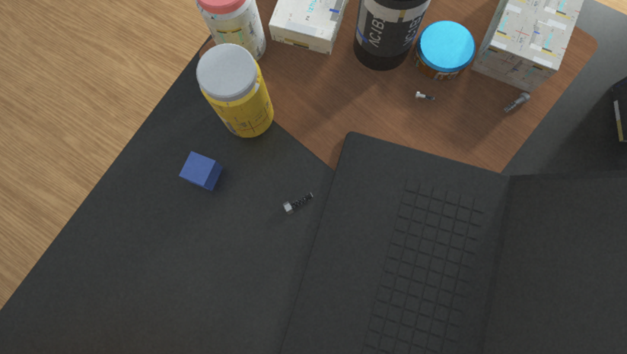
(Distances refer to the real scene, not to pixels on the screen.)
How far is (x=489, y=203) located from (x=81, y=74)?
147.9cm

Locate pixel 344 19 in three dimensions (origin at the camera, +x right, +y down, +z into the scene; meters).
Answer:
(0.050, -0.254, 0.577)

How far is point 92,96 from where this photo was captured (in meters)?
1.336

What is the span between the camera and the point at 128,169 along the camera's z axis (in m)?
0.532

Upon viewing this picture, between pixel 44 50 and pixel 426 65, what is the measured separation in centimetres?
151.7

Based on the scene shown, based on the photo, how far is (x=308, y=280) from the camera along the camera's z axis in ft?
1.569

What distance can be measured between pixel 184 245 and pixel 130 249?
0.077 m

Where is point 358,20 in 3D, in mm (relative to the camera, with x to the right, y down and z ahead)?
(62, -214, 490)

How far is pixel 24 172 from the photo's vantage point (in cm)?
127.8

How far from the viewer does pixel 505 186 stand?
0.499 m

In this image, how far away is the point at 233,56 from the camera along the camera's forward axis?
0.414m

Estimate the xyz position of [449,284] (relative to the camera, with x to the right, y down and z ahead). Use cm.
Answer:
(17.8, 14.1, 47.1)

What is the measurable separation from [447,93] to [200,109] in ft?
1.240

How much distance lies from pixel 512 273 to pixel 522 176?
13.2cm

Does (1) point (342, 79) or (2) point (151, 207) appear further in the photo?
(1) point (342, 79)

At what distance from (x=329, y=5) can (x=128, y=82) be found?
1.086 meters

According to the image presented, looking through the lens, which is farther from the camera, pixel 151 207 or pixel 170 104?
pixel 170 104

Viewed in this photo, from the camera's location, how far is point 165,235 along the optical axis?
0.509m

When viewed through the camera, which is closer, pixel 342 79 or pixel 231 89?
pixel 231 89

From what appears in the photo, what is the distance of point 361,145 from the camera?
51.7 centimetres

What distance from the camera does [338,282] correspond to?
477 millimetres
